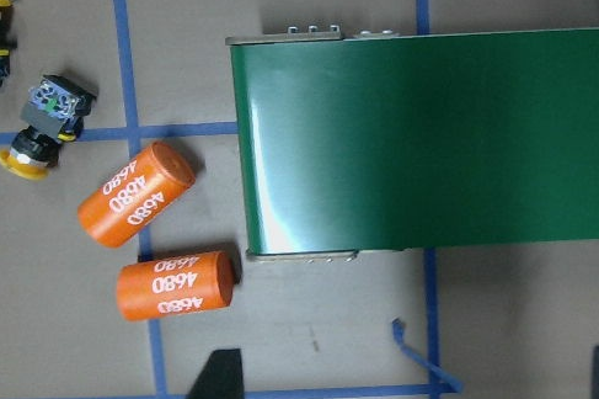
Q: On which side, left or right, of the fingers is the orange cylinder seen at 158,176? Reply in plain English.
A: With respect to the fingers, the orange cylinder seen at 158,176 is located on the left.
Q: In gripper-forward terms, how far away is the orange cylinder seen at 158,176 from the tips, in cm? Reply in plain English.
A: The axial distance from the jaws to the orange cylinder seen at 158,176 is 26.8 centimeters.
